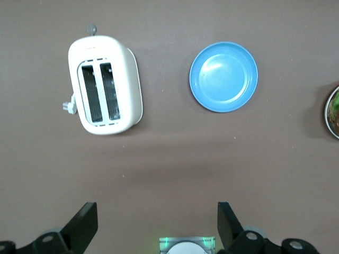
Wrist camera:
Prompt: What distance along the pointing axis separates the jaws from the toaster seen at 105,92?
Response: 31.7 cm.

Prompt: How far is the toaster seen at 105,92 displaced sideways from the gripper fingers?
Response: Left: 14.1 cm.

Prompt: Vertically, in the gripper's view, how far is the toaster seen at 105,92 from the jaws' center line?
Response: Up: 12.0 cm.

